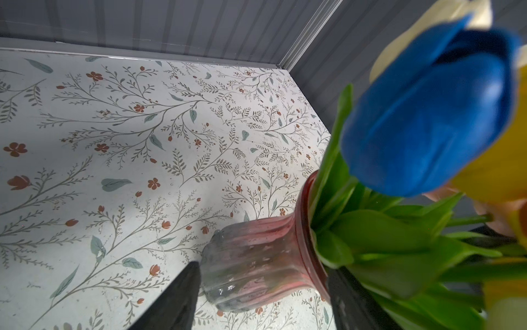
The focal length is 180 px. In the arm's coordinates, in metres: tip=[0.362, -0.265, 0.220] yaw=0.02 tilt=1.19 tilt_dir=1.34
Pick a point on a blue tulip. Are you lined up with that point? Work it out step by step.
Blue tulip: pixel (434, 110)
Spot straight below the gripper: (178, 295)
Error right in the picture ≈ -0.010 m, after correcting for the viewing angle (in raw pixels, the point is right of the landing spot)
Error up in the picture ≈ 0.017 m
Picture right, in the arm's axes = (cos(yaw), sin(yaw)) = (cos(0.02), sin(0.02)) = (1.000, 0.020)
Picture up, in the arm's axes = (-sin(yaw), cos(yaw)) = (-0.020, 1.000)
Move = error right × picture right + error up × picture up = -0.010 × (1.000, 0.020) + 0.017 × (-0.020, 1.000) = (-0.010, 0.017) m
New position = tip + move = (0.362, -0.265) + (-0.010, 0.017) = (0.352, -0.248) m
Distance to move = √((-0.010)² + 0.017²) = 0.01972 m
Lined up (within 0.02 m)? 0.01972 < 0.02, so yes
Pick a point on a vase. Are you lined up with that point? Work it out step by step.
Vase: pixel (260, 261)
Spot straight below the gripper: (178, 295)
Error right in the picture ≈ 0.040 m
Error up in the picture ≈ 0.018 m
Picture right, in the arm's axes = (cos(yaw), sin(yaw)) = (cos(0.02), sin(0.02)) = (1.000, 0.020)
Picture up, in the arm's axes = (-sin(yaw), cos(yaw)) = (-0.020, 1.000)
Move = error right × picture right + error up × picture up = 0.040 × (1.000, 0.020) + 0.018 × (-0.020, 1.000) = (0.040, 0.019) m
New position = tip + move = (0.362, -0.265) + (0.040, 0.019) = (0.402, -0.246) m
Distance to move = √(0.040² + 0.019²) = 0.044 m
Lined up (within 0.02 m)? 0.044 ≥ 0.02, so no
